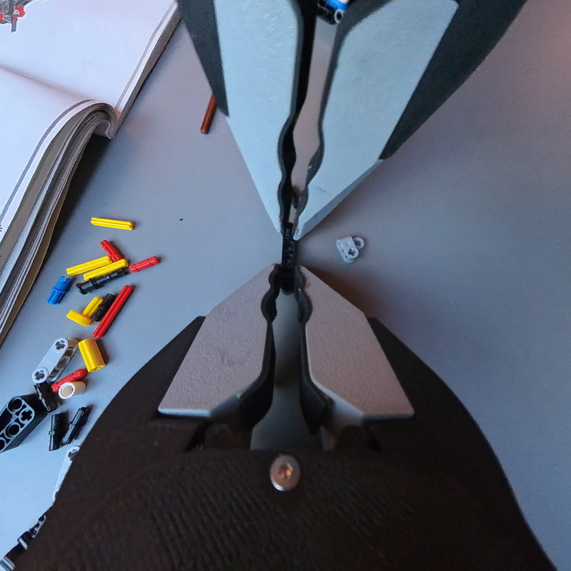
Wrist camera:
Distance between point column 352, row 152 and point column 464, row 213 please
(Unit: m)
0.118 m

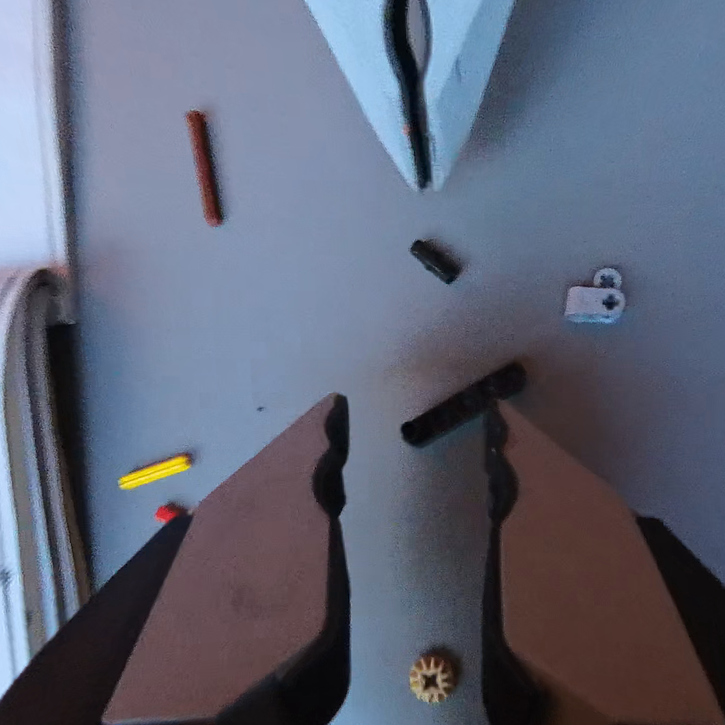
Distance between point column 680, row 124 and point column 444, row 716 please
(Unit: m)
0.185 m

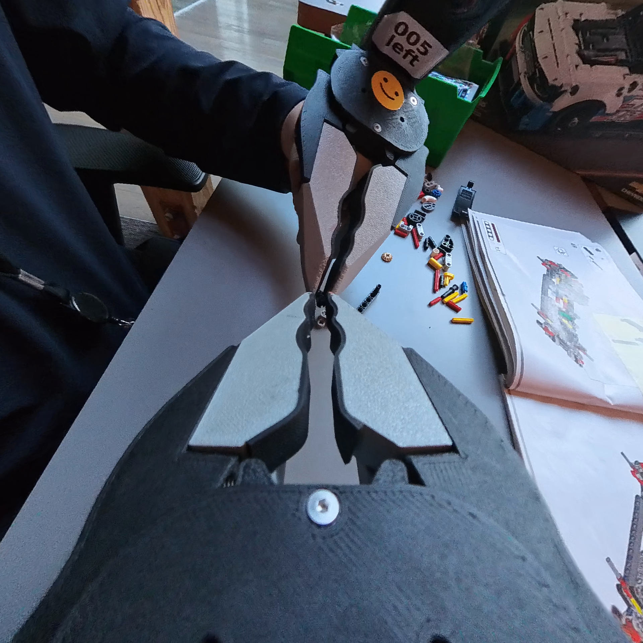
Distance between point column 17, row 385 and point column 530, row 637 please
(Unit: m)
0.287 m

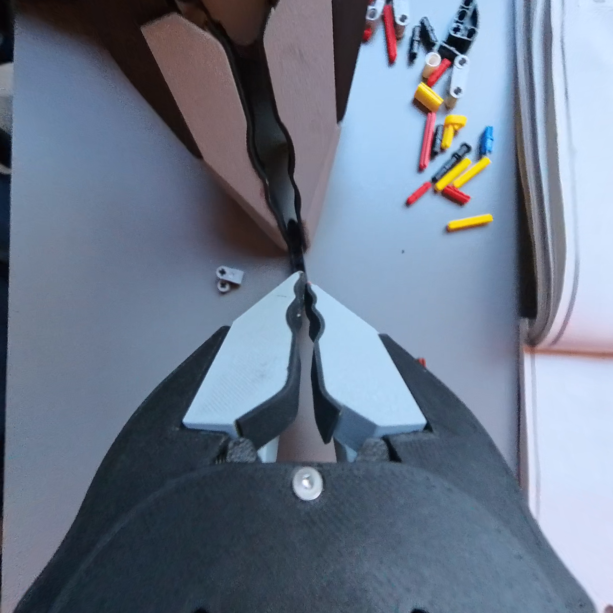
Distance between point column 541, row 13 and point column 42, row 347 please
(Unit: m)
0.357 m

